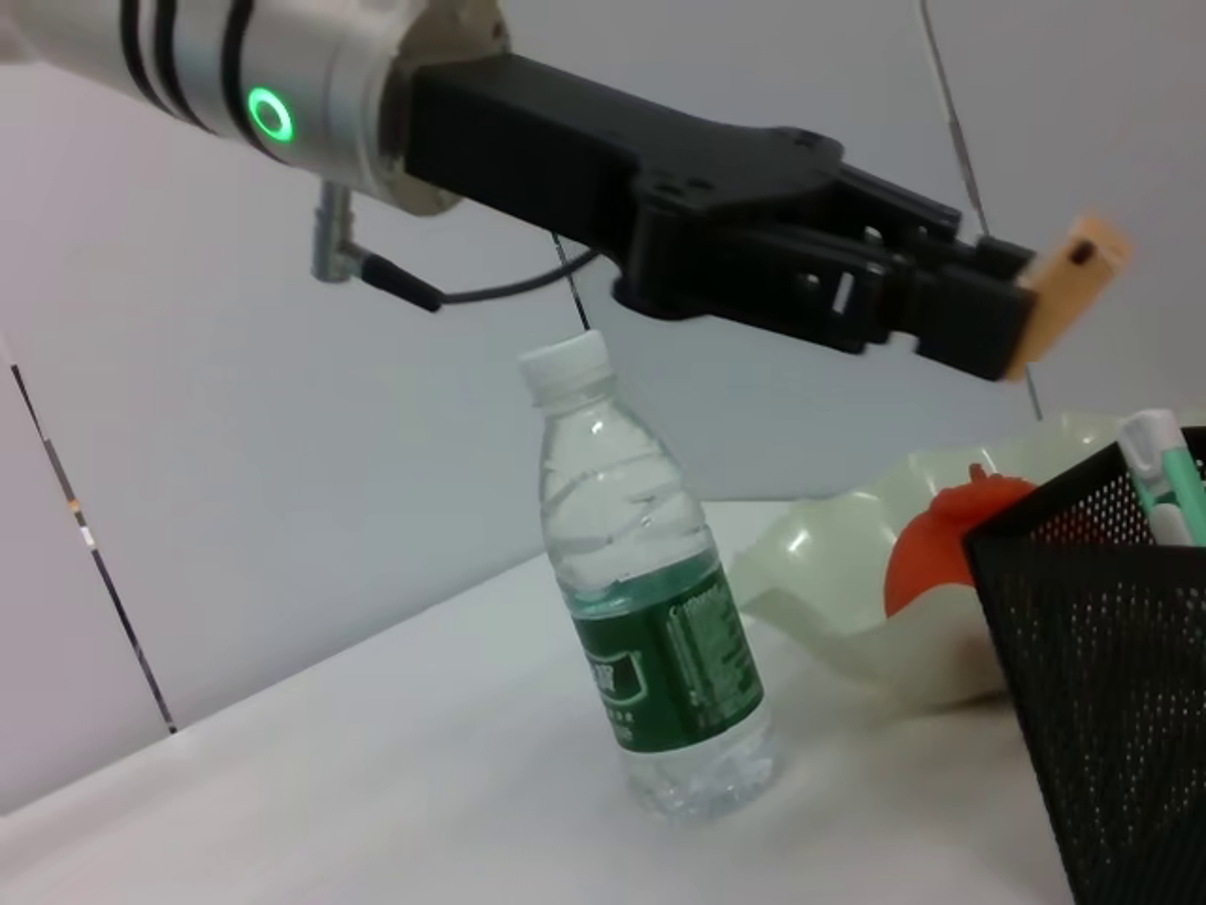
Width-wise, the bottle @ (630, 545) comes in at 5.9 cm.
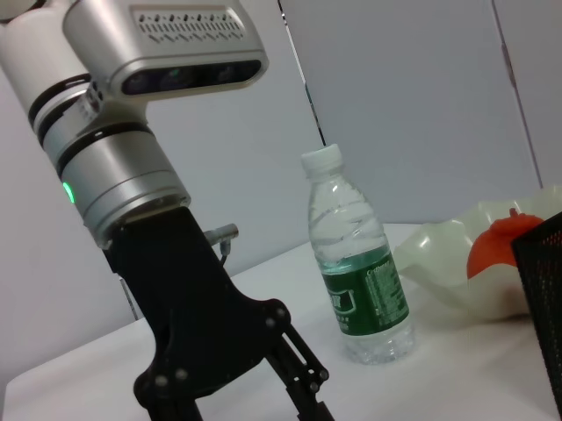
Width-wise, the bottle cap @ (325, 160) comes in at 1.8 cm.
